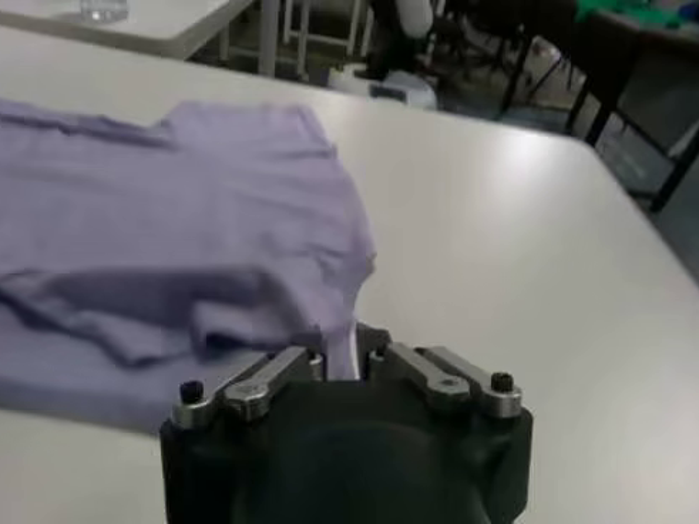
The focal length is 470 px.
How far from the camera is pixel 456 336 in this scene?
1.043 ft

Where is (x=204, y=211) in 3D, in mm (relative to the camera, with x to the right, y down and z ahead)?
(-115, -40, 373)

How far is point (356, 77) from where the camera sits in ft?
7.697

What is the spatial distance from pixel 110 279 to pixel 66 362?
0.054m

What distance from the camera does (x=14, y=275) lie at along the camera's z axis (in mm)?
282

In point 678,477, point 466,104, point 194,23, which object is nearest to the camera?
point 678,477

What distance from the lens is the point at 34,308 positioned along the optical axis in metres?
0.270

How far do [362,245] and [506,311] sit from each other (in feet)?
0.390

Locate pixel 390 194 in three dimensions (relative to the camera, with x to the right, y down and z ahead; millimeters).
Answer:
(39, -64, 448)

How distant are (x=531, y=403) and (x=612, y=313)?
0.132 meters

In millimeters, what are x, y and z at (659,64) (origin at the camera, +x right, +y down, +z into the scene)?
(1455, -924, 2208)

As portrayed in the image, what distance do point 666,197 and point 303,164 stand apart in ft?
7.772

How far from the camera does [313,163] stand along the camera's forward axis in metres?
0.463

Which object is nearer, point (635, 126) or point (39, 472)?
point (39, 472)

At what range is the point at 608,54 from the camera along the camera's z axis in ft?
6.498

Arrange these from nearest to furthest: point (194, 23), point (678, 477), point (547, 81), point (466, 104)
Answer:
point (678, 477) → point (194, 23) → point (466, 104) → point (547, 81)

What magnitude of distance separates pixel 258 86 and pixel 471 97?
295.4 cm

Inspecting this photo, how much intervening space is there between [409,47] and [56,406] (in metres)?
2.355

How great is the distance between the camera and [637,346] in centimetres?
33.9

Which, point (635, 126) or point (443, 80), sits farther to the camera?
point (443, 80)

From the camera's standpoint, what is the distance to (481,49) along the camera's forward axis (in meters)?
3.797

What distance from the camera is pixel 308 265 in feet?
1.052

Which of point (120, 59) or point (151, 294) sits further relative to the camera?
point (120, 59)
